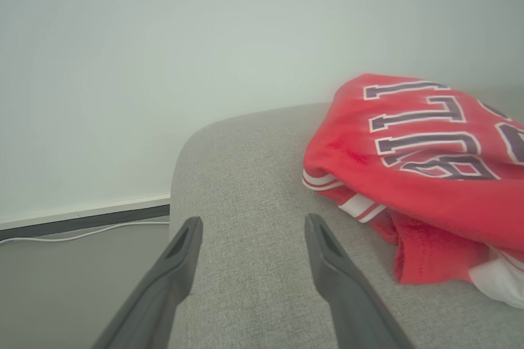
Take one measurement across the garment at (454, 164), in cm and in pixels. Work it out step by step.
Real span: about 13.4 cm
Opposite edges: (430, 283), (469, 95)
Apparent span = sqrt((469 - 430)^2 + (283 - 95)^2) = 192 px
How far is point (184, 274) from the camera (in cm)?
8.5
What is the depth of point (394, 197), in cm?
15.4
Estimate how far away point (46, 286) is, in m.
0.598
